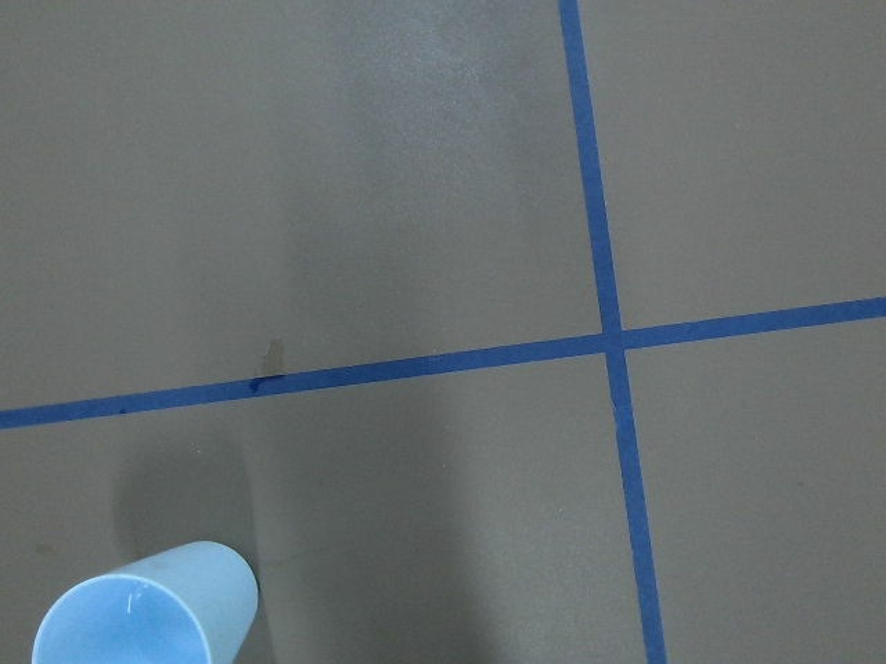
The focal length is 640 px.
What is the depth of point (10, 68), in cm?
35.5
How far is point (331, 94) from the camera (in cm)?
34.3
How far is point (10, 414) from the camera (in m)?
0.35
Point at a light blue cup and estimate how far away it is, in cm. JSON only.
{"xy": [146, 609], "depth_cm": 32.4}
